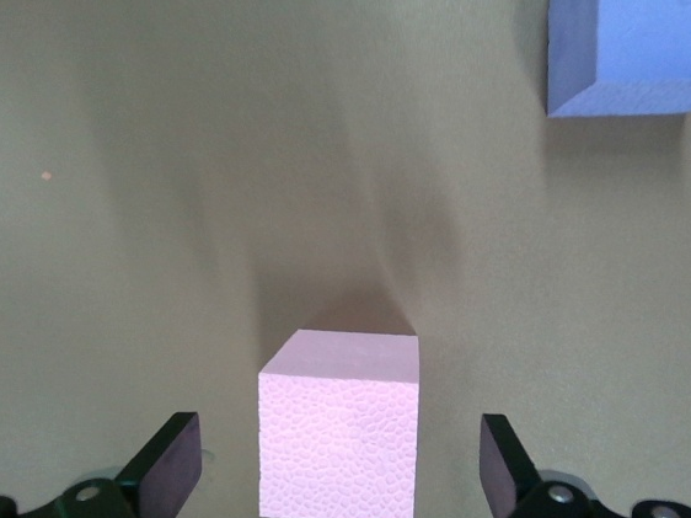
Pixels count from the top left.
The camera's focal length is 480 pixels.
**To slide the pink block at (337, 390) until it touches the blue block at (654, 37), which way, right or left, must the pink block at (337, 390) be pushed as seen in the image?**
right

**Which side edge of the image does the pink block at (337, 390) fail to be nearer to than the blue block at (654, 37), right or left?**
right

